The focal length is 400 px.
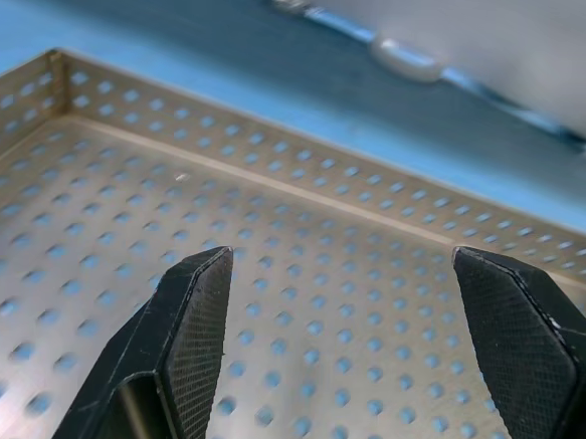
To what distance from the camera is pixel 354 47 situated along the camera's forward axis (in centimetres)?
47.5

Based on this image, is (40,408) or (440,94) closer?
(40,408)

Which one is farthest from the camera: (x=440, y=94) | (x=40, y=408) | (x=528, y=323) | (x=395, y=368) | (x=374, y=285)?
(x=440, y=94)

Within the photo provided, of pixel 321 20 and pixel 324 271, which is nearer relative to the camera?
pixel 324 271

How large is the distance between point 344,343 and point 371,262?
6.0cm

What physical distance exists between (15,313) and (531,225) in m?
0.29

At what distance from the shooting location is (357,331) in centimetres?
19.2

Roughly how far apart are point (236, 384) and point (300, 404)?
0.088ft

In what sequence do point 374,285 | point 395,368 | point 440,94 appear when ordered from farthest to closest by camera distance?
point 440,94 > point 374,285 > point 395,368

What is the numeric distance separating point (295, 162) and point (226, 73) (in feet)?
0.43

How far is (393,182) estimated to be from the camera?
0.25m

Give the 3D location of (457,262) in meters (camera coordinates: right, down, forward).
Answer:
(0.043, 0.011, 0.101)

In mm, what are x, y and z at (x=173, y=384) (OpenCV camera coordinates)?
(-19, 26, 61)

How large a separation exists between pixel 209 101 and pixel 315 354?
151 mm

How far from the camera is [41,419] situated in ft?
0.42

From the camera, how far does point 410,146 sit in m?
0.34

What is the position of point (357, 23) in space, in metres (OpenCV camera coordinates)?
(0.079, -0.243, 0.485)

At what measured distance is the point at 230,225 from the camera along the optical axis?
0.709 ft

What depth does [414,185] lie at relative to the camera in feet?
0.82

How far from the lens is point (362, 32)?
1.613 feet

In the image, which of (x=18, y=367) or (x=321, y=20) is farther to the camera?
(x=321, y=20)

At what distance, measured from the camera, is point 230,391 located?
6.00 inches

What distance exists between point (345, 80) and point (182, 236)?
26.8 centimetres
